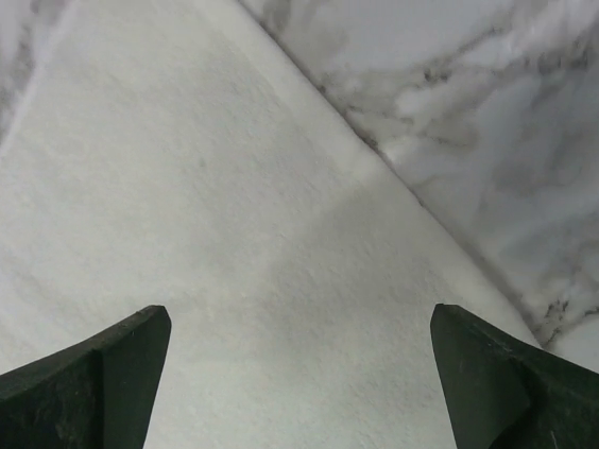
> How far is the towel at (188, 193) from the end effector fingertips?
0.108 m
